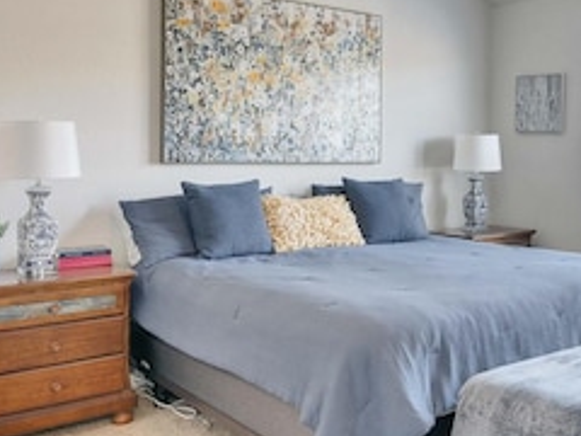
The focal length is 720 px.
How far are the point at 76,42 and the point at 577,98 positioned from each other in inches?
129

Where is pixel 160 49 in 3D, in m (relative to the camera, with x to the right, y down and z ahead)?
(-0.69, -0.94, 4.07)

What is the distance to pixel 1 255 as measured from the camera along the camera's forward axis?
3.76 metres

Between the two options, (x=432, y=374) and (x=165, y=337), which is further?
(x=165, y=337)

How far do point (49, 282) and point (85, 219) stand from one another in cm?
71

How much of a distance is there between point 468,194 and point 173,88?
226 cm

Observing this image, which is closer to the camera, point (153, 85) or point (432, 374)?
point (432, 374)

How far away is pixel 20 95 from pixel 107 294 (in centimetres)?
110

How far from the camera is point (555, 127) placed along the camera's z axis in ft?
16.4

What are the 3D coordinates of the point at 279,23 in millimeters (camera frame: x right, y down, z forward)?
(-49, -1195, 4383)

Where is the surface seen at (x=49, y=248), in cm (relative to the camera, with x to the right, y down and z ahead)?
(-105, 12, 347)

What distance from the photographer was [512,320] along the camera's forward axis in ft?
8.57

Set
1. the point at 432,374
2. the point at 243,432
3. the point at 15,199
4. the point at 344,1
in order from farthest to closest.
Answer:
the point at 344,1 > the point at 15,199 > the point at 243,432 > the point at 432,374

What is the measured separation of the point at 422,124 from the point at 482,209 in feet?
2.48

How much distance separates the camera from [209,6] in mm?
4153

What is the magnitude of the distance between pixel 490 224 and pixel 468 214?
0.42 m

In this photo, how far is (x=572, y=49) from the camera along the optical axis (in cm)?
485

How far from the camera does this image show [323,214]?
415 centimetres

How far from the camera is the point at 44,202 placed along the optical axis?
362 centimetres

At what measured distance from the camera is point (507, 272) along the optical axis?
10.2 ft

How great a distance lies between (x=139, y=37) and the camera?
13.2 ft

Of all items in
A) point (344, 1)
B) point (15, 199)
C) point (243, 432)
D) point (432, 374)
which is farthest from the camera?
point (344, 1)

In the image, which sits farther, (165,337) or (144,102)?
(144,102)
